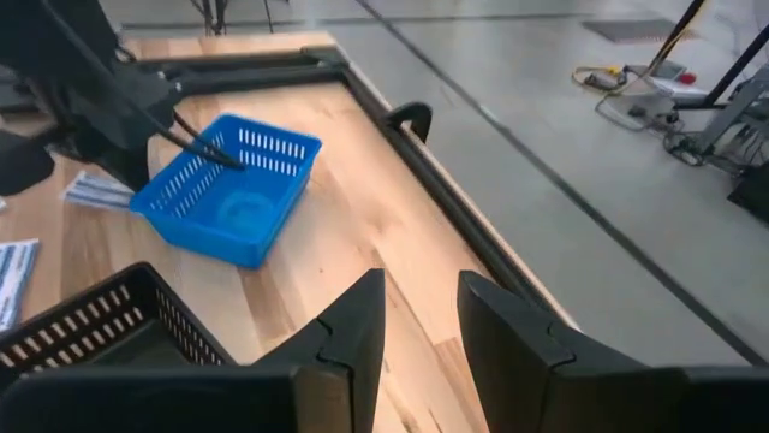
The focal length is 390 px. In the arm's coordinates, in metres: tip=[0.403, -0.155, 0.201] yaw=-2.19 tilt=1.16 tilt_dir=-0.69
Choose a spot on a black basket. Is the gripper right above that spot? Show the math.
Black basket: pixel (126, 324)
Going straight down, the gripper lands: below the image
Gap right in the image ~ -0.174 m
Gap up in the image ~ 0.084 m
Image right, in the arm's axes = (cos(yaw), sin(yaw)) = (cos(-2.19), sin(-2.19)) = (-0.580, -0.814)
Image up, in the arm's axes = (-sin(yaw), cos(yaw)) = (0.814, -0.580)
Move = gap right * image right + gap up * image up = -0.174 * (-0.580, -0.814) + 0.084 * (0.814, -0.580) = (0.169, 0.093) m
Target = tip + move = (0.403, -0.155) + (0.169, 0.093) = (0.572, -0.062) m
Length of the move = sqrt(0.169**2 + 0.093**2) = 0.193 m
Lined up (within 0.02 m)? 0.193 >= 0.02, so no
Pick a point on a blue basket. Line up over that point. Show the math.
Blue basket: pixel (218, 208)
Going straight down, the gripper lands: below the image
Gap right in the image ~ -0.149 m
Gap up in the image ~ 0.221 m
Image right, in the arm's axes = (cos(yaw), sin(yaw)) = (cos(-2.19), sin(-2.19)) = (-0.580, -0.814)
Image up, in the arm's axes = (-sin(yaw), cos(yaw)) = (0.814, -0.580)
Move = gap right * image right + gap up * image up = -0.149 * (-0.580, -0.814) + 0.221 * (0.814, -0.580) = (0.266, -0.007) m
Target = tip + move = (0.403, -0.155) + (0.266, -0.007) = (0.669, -0.162) m
Length of the move = sqrt(0.266**2 + (-0.007)**2) = 0.266 m
Lined up before moving (within 0.02 m)? 0.266 >= 0.02, so no
